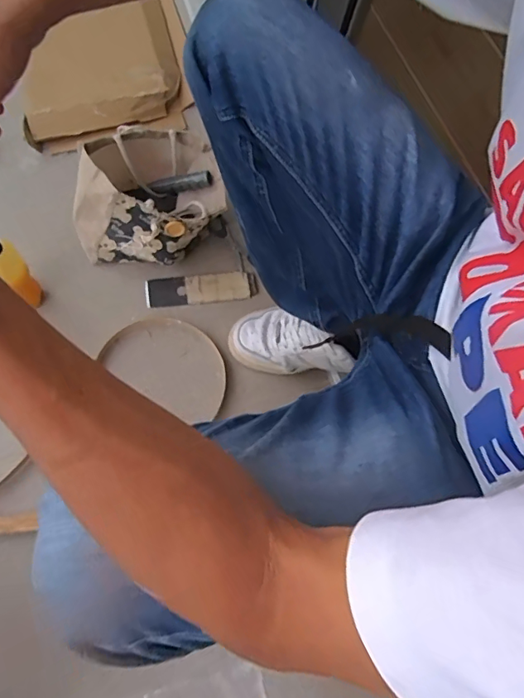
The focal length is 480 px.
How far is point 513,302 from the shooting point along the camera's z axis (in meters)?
0.27

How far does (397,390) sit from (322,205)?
177mm

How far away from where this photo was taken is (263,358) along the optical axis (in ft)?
2.30

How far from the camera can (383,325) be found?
0.46 m

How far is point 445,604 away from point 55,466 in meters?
0.15

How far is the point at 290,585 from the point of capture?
218mm

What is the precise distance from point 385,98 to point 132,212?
380 millimetres

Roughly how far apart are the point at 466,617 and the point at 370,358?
11.86 inches

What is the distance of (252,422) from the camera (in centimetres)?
36.4

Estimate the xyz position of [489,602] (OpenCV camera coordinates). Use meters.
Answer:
(0.066, 0.074, 0.165)

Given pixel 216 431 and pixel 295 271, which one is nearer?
pixel 216 431

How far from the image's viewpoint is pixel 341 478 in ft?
1.11

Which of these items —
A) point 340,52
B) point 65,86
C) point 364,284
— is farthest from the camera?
point 65,86

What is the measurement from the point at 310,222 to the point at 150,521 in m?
0.34

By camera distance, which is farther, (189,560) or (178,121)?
(178,121)

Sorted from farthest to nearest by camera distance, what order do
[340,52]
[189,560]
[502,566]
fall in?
1. [340,52]
2. [189,560]
3. [502,566]

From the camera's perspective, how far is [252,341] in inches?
27.66

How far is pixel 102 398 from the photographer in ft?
0.70

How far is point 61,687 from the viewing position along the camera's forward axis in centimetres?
60.7

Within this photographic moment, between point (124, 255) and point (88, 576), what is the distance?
55.8cm

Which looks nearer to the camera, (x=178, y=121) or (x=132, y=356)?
(x=132, y=356)

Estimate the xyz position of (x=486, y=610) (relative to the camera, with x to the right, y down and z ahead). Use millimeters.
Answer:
(65, 77, 166)

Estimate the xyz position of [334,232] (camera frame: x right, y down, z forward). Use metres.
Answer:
(0.066, -0.113, 0.457)
